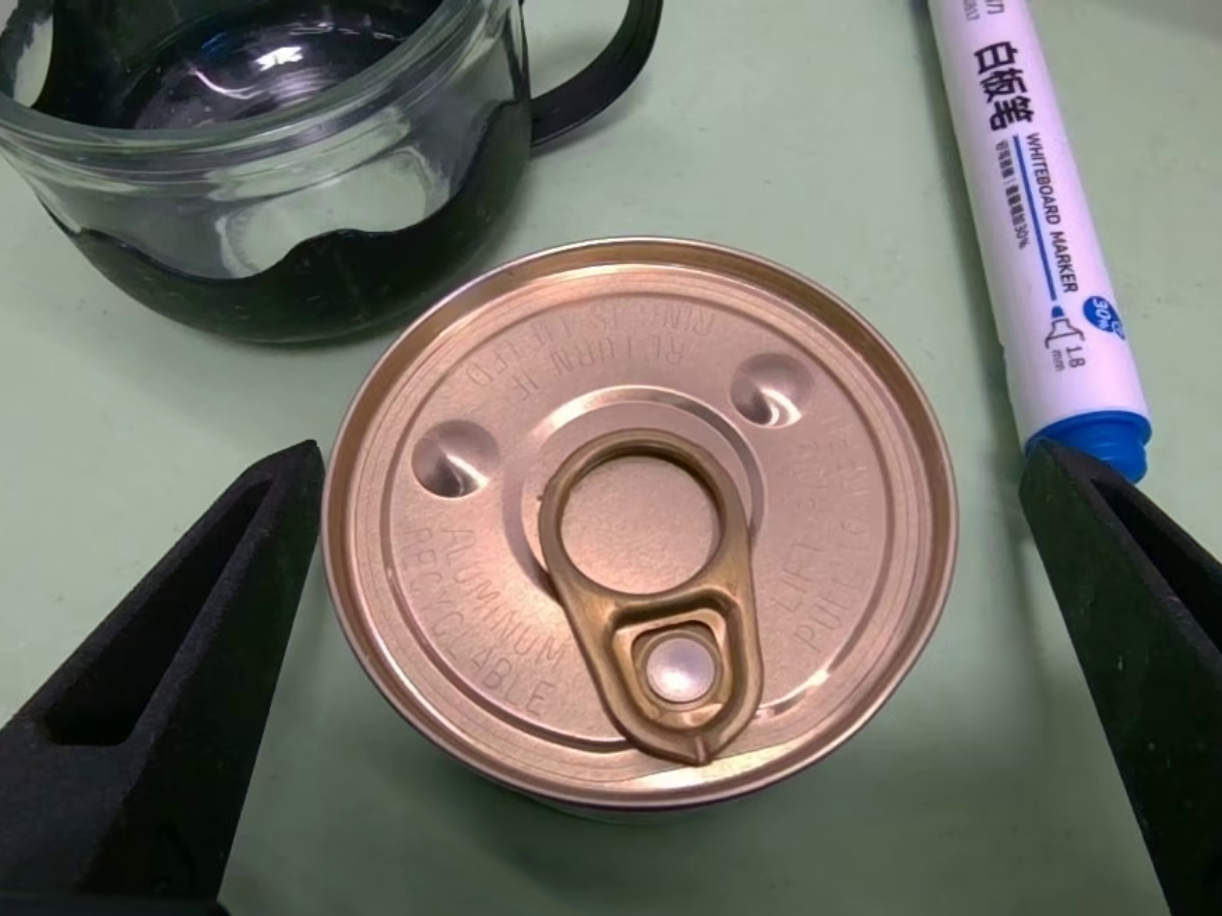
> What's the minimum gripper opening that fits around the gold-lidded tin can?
65 mm
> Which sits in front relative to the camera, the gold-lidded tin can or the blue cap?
the gold-lidded tin can
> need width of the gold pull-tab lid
19 mm
